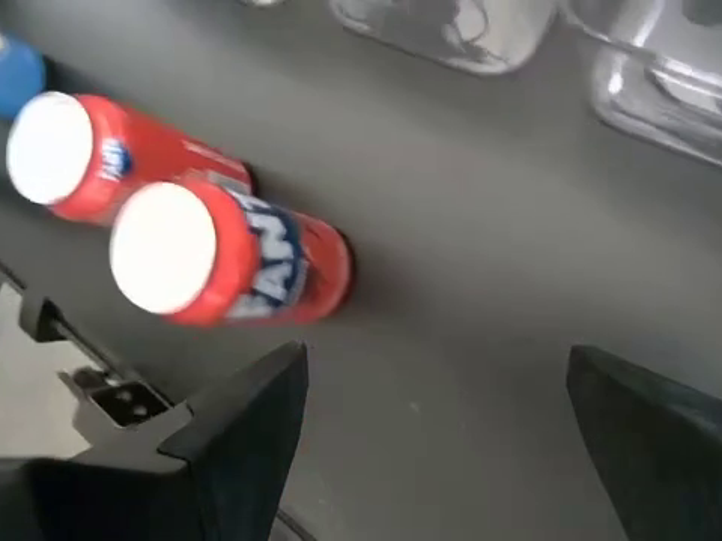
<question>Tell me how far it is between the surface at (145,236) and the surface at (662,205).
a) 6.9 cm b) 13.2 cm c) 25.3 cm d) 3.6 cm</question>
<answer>c)</answer>
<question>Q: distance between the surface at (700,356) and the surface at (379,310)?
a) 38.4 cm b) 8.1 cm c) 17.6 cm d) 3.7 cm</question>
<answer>c)</answer>
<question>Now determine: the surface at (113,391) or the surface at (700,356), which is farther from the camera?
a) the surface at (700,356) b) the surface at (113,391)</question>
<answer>b)</answer>
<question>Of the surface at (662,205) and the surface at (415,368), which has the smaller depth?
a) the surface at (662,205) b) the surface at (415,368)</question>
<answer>a)</answer>
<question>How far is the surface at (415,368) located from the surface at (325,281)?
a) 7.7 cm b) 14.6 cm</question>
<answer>a)</answer>
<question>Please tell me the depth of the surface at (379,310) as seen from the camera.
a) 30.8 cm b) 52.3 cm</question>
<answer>a)</answer>
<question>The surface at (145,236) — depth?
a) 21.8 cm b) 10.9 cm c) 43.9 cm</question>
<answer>a)</answer>
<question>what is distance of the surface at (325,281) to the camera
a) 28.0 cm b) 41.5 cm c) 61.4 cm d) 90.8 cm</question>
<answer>a)</answer>
